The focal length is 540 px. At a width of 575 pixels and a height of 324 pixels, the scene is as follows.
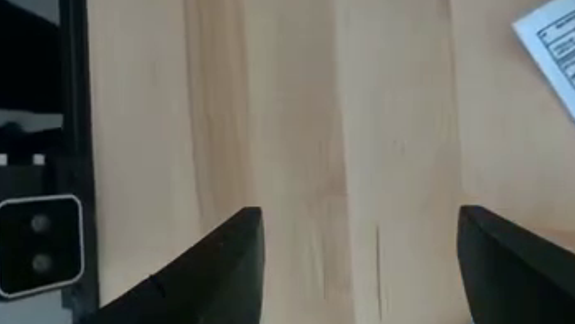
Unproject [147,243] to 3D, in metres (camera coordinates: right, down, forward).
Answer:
(-0.067, 0.039, 0.266)

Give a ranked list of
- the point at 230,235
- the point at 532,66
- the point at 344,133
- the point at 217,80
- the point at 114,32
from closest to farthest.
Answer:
the point at 230,235 < the point at 532,66 < the point at 344,133 < the point at 217,80 < the point at 114,32

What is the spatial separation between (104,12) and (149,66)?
4.2 centimetres

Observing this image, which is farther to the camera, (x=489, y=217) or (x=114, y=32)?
(x=114, y=32)

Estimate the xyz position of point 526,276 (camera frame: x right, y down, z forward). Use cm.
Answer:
(3.5, 1.7, 7.7)

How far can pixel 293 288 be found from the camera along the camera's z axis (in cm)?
22.8

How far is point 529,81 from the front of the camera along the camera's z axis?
18.5 cm

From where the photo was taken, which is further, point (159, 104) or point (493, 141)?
point (159, 104)

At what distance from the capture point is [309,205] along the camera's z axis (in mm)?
224

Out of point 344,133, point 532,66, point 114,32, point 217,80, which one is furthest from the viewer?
point 114,32

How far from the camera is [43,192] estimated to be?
265mm

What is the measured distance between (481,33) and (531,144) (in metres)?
0.04

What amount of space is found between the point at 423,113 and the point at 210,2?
11.2 cm

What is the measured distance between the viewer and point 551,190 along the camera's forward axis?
0.18 metres

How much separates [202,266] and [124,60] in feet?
0.70

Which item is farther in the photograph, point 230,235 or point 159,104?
point 159,104

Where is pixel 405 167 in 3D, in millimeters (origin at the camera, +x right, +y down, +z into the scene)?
(45, 2, 204)

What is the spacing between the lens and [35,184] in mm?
263

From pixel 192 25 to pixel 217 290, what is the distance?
7.82 inches

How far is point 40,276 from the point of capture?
25.4 centimetres

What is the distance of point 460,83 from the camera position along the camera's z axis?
7.66 inches

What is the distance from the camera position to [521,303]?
8.0 centimetres

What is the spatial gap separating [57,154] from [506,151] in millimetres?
214
